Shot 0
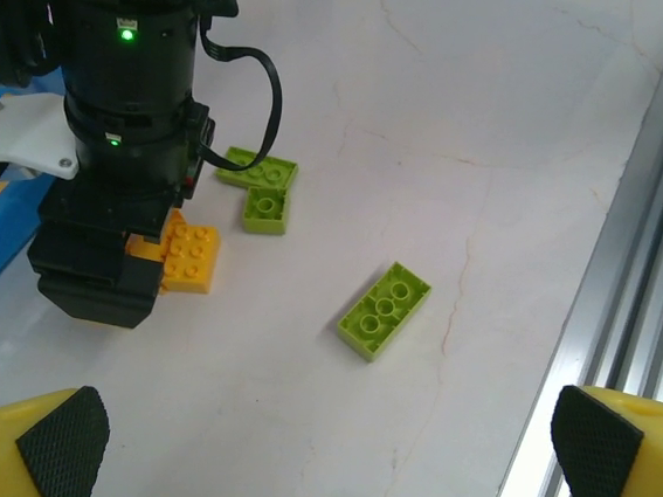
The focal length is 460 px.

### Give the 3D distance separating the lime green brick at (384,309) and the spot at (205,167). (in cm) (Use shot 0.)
20.3 centimeters

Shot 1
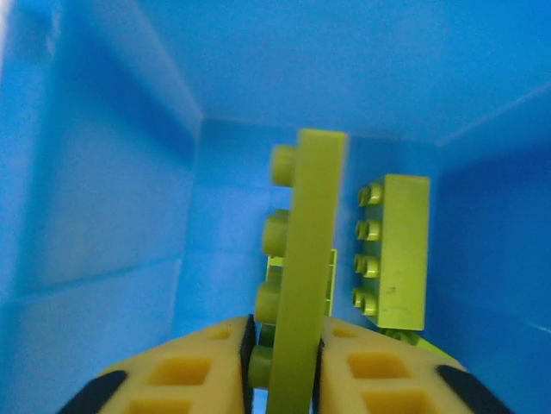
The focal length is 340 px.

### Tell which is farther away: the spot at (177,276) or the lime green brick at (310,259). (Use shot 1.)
the spot at (177,276)

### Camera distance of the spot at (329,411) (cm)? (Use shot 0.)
29.9 centimeters

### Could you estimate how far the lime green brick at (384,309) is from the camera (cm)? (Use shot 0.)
31.8 centimeters

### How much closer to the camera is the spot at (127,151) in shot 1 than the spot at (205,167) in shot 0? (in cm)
29.6 centimeters

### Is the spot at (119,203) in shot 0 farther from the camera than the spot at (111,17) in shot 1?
yes

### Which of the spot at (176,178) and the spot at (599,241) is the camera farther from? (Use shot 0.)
the spot at (599,241)

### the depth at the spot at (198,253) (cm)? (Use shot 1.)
17.0 centimeters

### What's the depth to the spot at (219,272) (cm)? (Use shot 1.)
16.9 centimeters

